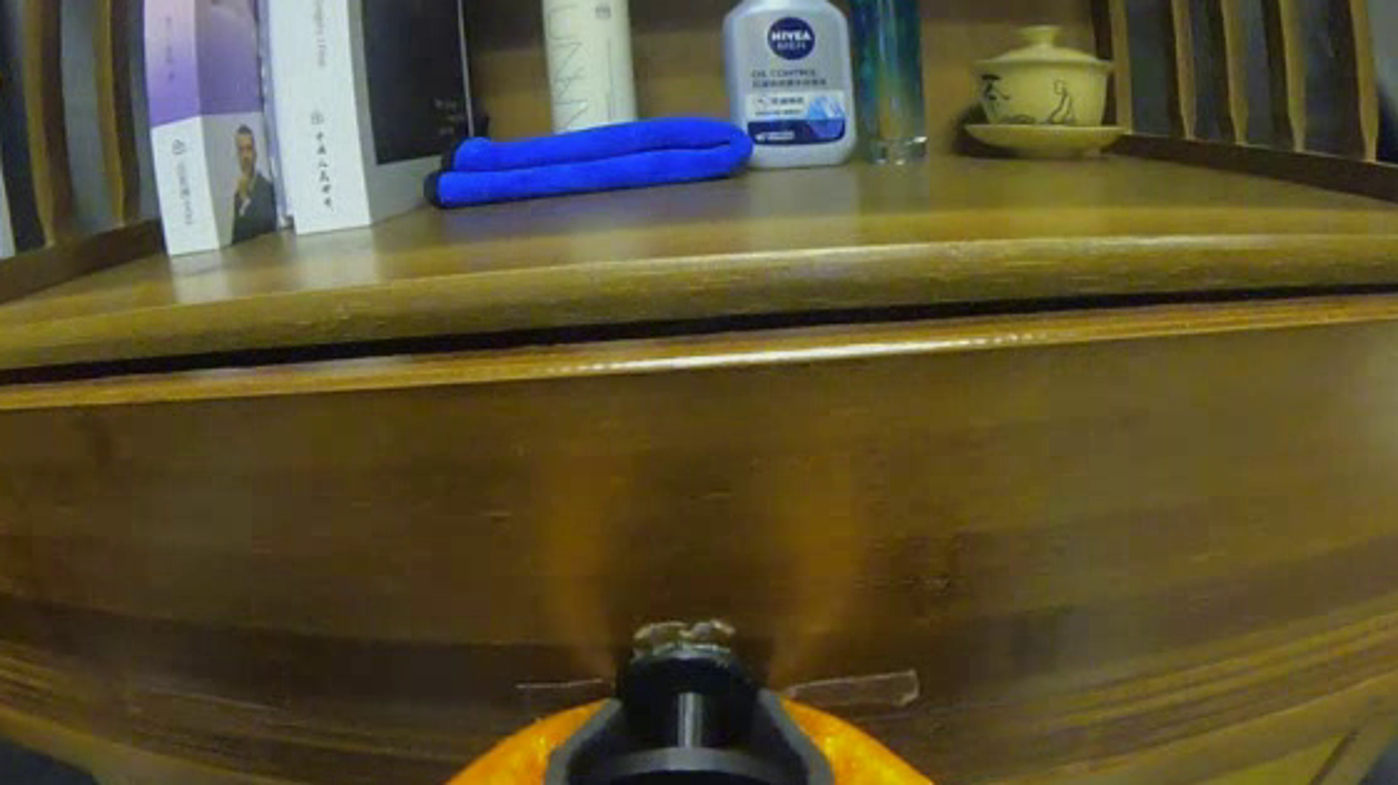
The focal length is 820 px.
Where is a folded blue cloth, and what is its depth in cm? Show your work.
Pixel: (591, 160)
Edges: (440, 176), (750, 142)
Size in the image = sqrt((750 - 440)^2 + (176 - 142)^2) = 312 px
Actual size: about 13.2 cm
Depth = focal length * actual size / size in the image = 820 * 13.2 / 312 = 34.7 cm
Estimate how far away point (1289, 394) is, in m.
0.124
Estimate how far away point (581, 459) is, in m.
0.131
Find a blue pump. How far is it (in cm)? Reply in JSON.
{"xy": [788, 63], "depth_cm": 35.6}
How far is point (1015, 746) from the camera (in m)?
0.151
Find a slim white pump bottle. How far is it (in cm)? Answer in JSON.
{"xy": [586, 8], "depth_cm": 35.5}
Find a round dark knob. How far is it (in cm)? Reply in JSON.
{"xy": [686, 768], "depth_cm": 10.7}
